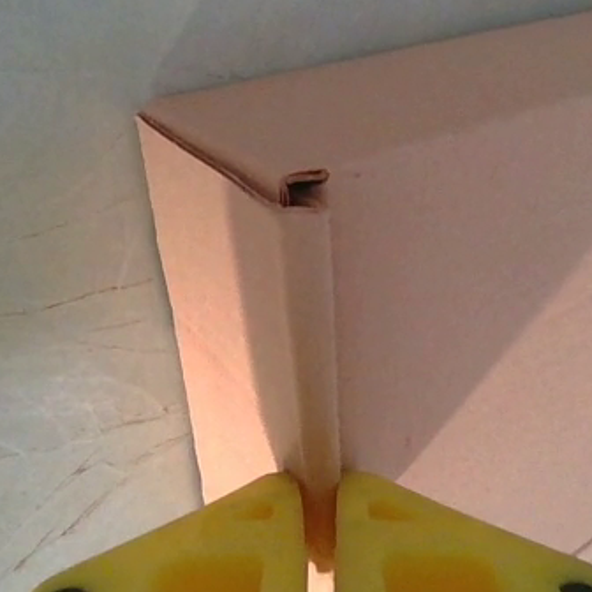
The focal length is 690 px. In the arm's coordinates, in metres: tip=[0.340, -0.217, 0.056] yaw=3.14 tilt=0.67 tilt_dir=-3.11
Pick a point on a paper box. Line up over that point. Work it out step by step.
Paper box: at (497, 272)
Where the gripper would land: (231, 430)
Error right in the image ≈ 0.027 m
Error up in the image ≈ 0.029 m
Image right, in the arm's axes = (cos(yaw), sin(yaw)) = (cos(3.14), sin(3.14)) = (-1.000, 0.002)
Image up, in the arm's axes = (-sin(yaw), cos(yaw)) = (-0.002, -1.000)
Move = error right × image right + error up × image up = 0.027 × (-1.000, 0.002) + 0.029 × (-0.002, -1.000) = (-0.027, -0.029) m
Target = tip + move = (0.340, -0.217) + (-0.027, -0.029) = (0.313, -0.246) m
Length of the move = √((-0.027)² + (-0.029)²) = 0.040 m
Already lined up (within 0.02 m)? 0.040 ≥ 0.02, so no
